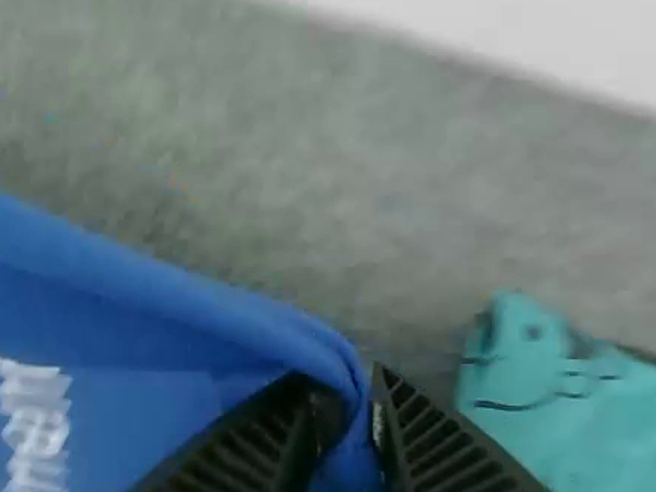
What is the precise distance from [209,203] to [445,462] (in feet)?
1.008

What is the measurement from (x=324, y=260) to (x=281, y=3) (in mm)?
202

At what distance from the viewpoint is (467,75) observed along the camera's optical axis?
0.490 meters

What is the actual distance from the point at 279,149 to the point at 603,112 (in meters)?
0.260

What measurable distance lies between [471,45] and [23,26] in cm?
29.4

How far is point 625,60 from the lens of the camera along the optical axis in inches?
19.09

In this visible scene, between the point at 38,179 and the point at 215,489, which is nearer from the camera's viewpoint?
the point at 215,489

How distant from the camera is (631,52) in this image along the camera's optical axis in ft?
1.573

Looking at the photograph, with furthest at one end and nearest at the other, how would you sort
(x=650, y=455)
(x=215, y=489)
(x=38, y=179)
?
(x=38, y=179) > (x=650, y=455) > (x=215, y=489)

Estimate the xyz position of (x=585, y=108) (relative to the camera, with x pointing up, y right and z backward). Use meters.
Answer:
(0.106, 0.196, -0.502)

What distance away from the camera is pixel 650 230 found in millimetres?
456

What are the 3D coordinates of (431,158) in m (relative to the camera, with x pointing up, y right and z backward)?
(0.058, 0.069, -0.442)

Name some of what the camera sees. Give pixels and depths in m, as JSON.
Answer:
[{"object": "teal shirt", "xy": [591, 439], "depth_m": 0.320}]

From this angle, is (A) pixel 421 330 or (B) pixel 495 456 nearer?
(B) pixel 495 456

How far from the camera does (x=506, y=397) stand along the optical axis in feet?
1.054

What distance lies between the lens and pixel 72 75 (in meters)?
0.412

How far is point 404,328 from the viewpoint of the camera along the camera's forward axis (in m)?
0.377

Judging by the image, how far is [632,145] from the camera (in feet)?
1.619
